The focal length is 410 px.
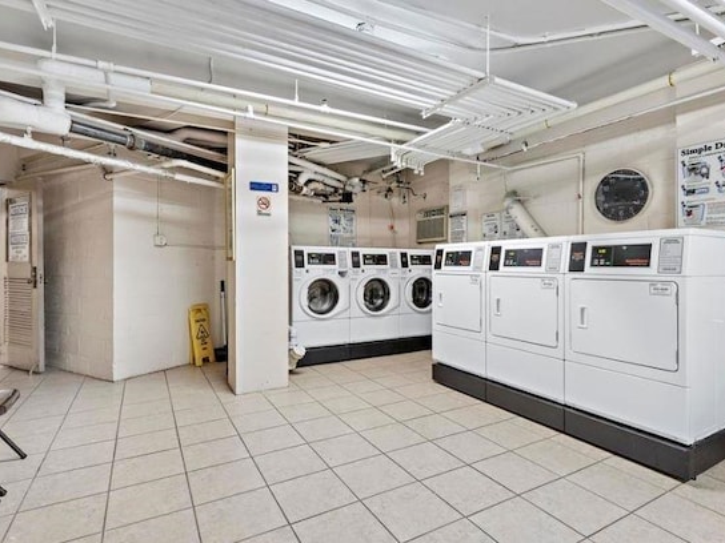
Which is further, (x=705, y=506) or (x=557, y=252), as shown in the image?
(x=557, y=252)

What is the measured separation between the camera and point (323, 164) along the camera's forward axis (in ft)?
18.8

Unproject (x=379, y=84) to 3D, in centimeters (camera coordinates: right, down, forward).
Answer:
(12, -127, 276)

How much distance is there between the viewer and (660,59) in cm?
310

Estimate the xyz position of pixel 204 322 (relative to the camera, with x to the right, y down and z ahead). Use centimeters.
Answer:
(-196, 64, 521)

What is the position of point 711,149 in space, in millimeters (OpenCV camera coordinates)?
(2627, -918, 2947)

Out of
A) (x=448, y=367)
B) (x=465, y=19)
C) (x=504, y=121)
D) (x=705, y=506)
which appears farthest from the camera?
(x=448, y=367)

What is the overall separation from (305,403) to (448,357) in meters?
1.46

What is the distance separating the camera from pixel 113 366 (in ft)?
14.7

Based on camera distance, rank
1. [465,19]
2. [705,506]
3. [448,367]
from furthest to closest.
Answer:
[448,367], [465,19], [705,506]

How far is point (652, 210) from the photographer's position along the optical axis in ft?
11.5

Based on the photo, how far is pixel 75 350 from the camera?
15.9 feet

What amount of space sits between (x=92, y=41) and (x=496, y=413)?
412 cm

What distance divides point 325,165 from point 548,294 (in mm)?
3814

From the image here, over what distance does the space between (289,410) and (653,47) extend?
4.03m

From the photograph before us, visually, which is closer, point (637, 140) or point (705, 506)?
point (705, 506)

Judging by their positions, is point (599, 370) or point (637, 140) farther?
point (637, 140)

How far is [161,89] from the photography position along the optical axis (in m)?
3.03

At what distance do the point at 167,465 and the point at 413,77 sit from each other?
9.43ft

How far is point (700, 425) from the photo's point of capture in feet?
7.52

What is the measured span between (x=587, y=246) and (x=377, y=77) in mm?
1838

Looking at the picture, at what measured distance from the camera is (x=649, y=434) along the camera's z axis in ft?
7.92

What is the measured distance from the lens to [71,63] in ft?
8.29
